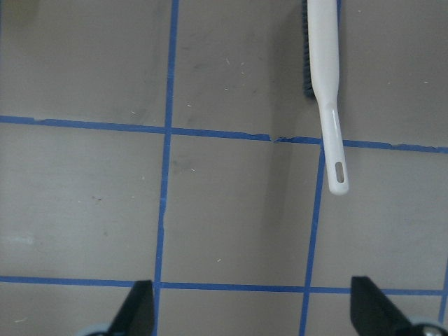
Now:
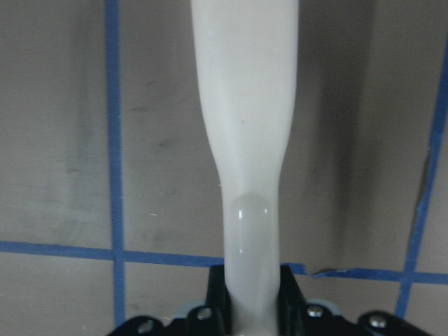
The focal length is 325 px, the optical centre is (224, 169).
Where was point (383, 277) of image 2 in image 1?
[311, 142]
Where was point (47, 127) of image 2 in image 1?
[135, 56]
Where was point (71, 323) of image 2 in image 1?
[136, 174]
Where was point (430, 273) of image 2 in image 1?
hidden
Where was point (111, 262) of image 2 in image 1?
[163, 134]
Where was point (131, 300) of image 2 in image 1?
[173, 158]
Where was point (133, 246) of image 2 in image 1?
[176, 124]
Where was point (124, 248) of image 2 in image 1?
[171, 126]
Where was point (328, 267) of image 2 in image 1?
[282, 136]
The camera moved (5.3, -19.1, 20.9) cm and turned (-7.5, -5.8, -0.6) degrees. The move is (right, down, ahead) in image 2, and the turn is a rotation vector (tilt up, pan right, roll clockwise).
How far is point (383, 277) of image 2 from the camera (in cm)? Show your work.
Match in image 1: (311, 142)
Lens distortion: small
Without the rotation = (311, 142) rotated by (7.5, 5.8, 0.6) degrees = (350, 98)
Shift in y = 98 - 277 = -179 px
Pixels from centre = 98 - 169 = -71 px
Depth = (focal length × move down - pixels from centre × move ahead) / shift = (325 × (-19.1) - (-71) × 20.9) / (-179) = (-6207.5 - (-1483.9)) / (-179) = -4723.6 / (-179) = 26.4 cm
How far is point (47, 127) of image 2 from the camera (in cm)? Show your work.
Match in image 1: (135, 56)
Lens distortion: small
Without the rotation = (135, 56) rotated by (7.5, 5.8, 0.6) degrees = (167, 8)
Shift in x = 167 - 47 = 120 px
Pixels from centre = 167 - 224 = -57 px
Depth = (focal length × move right - pixels from centre × move ahead) / shift = (325 × 5.3 - (-57) × 20.9) / 120 = (1722.5 - (-1191.3)) / 120 = 2913.8 / 120 = 24.3 cm
